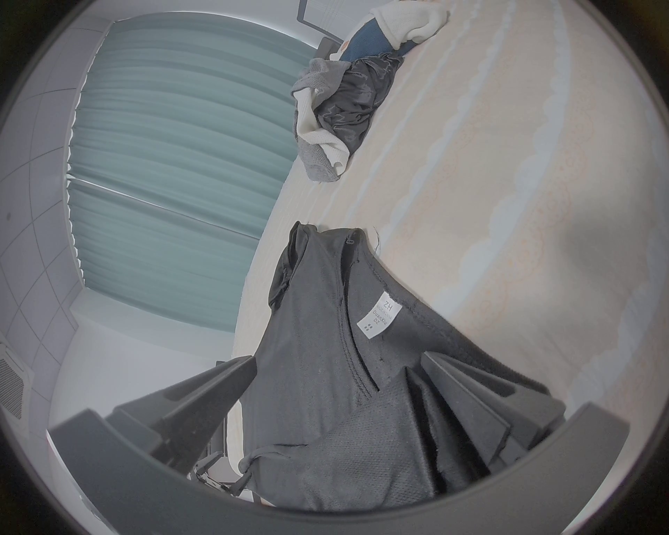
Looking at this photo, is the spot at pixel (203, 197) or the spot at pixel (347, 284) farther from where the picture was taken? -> The spot at pixel (203, 197).
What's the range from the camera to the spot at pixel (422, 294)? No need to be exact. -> 4 inches.
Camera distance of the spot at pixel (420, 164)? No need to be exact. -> 5 inches.
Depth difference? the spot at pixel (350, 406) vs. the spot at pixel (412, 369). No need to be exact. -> 1 inch.
